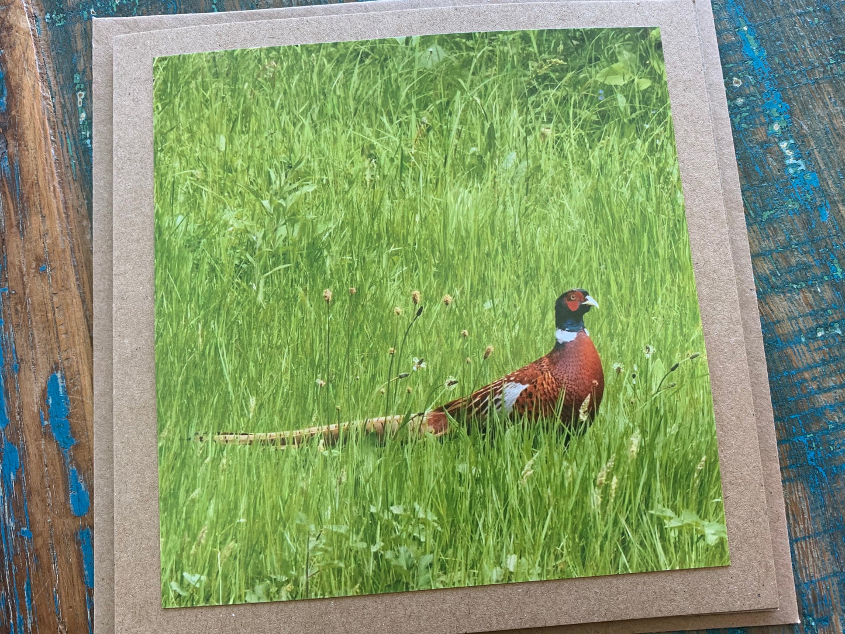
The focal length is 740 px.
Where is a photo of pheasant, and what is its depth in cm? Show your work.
Pixel: (427, 319)
Edges: (377, 40), (474, 585)
Apparent size = sqrt((474 - 377)^2 + (585 - 40)^2) = 554 px
True size: about 12.2 cm
Depth = focal length * true size / apparent size = 740 * 12.2 / 554 = 16.3 cm
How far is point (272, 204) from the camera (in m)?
0.167
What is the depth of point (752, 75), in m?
0.176
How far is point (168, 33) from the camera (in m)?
0.174
